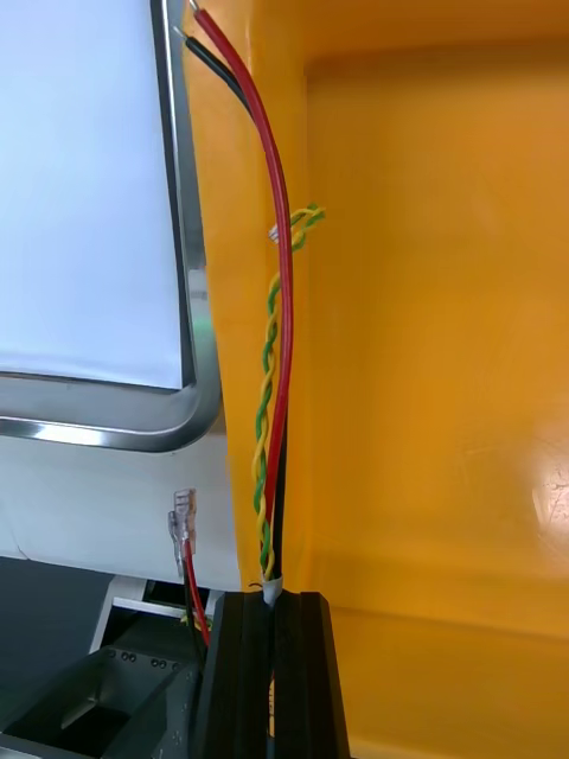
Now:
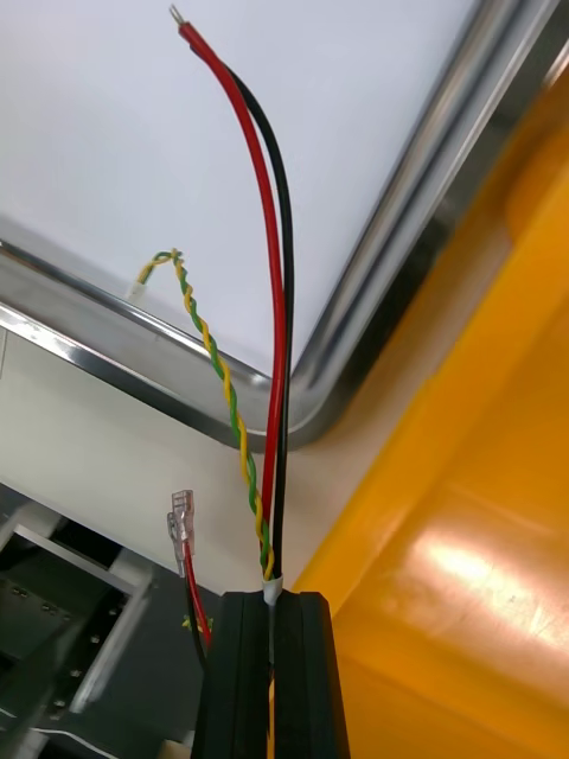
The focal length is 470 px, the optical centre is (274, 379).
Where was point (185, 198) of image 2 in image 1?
[30, 262]
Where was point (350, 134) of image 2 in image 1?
[115, 145]
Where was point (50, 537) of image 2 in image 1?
[144, 600]
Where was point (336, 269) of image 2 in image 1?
[168, 262]
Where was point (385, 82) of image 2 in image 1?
[116, 88]
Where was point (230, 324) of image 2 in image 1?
[118, 348]
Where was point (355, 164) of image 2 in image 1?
[132, 167]
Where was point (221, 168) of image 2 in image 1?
[41, 224]
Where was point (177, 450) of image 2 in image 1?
[143, 476]
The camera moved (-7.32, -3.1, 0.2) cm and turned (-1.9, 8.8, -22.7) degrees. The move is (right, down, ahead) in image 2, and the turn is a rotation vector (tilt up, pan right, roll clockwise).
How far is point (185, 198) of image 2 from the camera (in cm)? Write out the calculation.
Match in image 1: (30, 262)
Lens distortion: small
Corrected for the turn = (30, 262) rotated by (1.9, -8.8, 22.7) degrees = (5, 125)
Disparity in x = 5 - 185 = -180 px
Pixels from centre = 5 - 274 = -269 px
Depth = (focal length * move right - pixels from centre * move ahead) / disparity = (470 * (-7.32) - (-269) * 0.2) / (-180) = (-3440.4 - (-53.8)) / (-180) = -3386.6 / (-180) = 18.8 cm
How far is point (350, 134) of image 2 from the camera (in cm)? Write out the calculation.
Match in image 1: (115, 145)
Lens distortion: small
Corrected for the turn = (115, 145) rotated by (1.9, -8.8, 22.7) degrees = (144, 52)
Disparity in x = 144 - 350 = -206 px
Pixels from centre = 144 - 274 = -130 px
Depth = (focal length * move right - pixels from centre * move ahead) / disparity = (470 * (-7.32) - (-130) * 0.2) / (-206) = (-3440.4 - (-26)) / (-206) = -3414.4 / (-206) = 16.6 cm
